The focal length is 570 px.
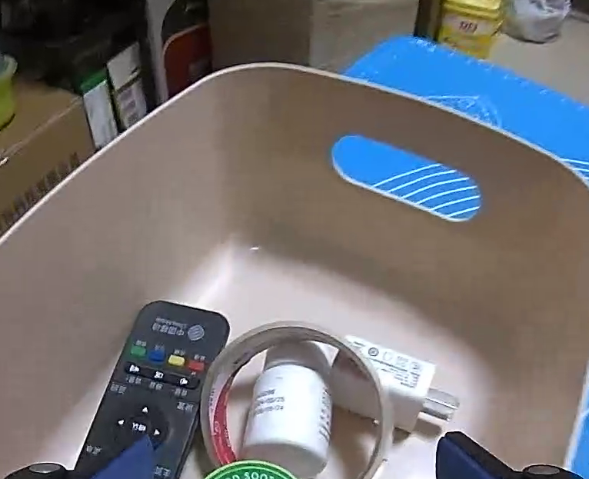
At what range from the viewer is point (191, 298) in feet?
1.063

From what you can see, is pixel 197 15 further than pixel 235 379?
Yes

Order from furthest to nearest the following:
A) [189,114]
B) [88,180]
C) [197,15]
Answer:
[197,15] > [189,114] > [88,180]

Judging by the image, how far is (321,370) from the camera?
26.2 cm

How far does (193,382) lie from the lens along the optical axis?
0.262m

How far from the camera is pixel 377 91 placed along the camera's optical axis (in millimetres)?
272

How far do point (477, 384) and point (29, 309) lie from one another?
0.226 metres

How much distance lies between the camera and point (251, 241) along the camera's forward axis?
349mm

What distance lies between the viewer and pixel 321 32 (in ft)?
3.122

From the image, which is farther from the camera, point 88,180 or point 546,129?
point 546,129

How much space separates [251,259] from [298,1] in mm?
692

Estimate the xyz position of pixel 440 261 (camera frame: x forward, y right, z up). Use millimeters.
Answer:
(306, 79, -11)

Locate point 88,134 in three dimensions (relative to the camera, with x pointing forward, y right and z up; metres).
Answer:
(0.940, -0.355, 0.189)

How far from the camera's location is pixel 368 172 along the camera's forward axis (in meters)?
0.414

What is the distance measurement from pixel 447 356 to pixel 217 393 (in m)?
0.129

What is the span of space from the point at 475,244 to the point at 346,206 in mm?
74

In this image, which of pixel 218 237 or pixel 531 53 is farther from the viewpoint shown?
pixel 531 53

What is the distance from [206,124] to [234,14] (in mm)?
804

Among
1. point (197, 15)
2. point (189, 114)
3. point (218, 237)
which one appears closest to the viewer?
point (189, 114)

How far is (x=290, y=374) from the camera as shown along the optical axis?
25.4 centimetres

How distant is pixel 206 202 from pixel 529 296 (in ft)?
0.586

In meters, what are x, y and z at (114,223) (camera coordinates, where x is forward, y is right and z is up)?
(0.256, -0.083, 0.009)

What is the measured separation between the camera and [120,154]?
0.244 meters
